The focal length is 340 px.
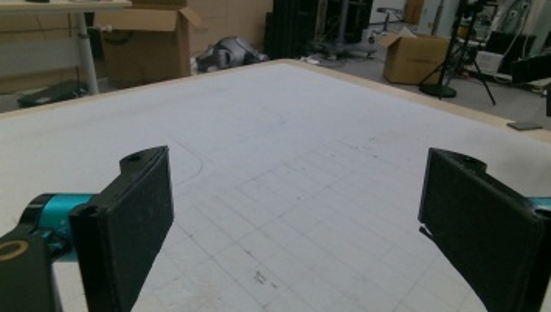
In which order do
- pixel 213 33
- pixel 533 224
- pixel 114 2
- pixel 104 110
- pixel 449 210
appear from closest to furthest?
pixel 533 224
pixel 449 210
pixel 104 110
pixel 114 2
pixel 213 33

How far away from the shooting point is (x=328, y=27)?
3.857m

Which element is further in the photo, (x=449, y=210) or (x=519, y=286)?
(x=449, y=210)

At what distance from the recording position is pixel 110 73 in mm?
2264

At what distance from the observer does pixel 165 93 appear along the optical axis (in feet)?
1.495

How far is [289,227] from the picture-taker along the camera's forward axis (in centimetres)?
23.8

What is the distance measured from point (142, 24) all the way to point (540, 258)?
91.54 inches

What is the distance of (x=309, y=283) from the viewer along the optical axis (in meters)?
0.197

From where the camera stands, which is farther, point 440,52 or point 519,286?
point 440,52

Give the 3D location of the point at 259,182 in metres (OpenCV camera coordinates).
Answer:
(-0.013, 0.022, 0.284)

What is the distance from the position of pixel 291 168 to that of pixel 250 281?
0.427 ft

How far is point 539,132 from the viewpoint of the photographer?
450 mm

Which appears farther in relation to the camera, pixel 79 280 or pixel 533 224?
pixel 79 280

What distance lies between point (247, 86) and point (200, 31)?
2.574 metres

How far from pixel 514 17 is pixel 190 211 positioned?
11.975 ft

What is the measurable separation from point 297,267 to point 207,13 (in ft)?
9.703

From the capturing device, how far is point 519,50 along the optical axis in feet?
9.519

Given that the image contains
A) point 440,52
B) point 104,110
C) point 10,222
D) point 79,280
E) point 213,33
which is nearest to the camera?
point 79,280

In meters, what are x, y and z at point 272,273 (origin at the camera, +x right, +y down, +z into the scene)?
(-0.002, 0.070, 0.201)

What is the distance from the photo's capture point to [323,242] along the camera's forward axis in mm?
227

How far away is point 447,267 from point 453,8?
13.125ft

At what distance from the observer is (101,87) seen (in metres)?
2.239

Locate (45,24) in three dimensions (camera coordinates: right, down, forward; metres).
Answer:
(-1.252, -0.719, 1.768)
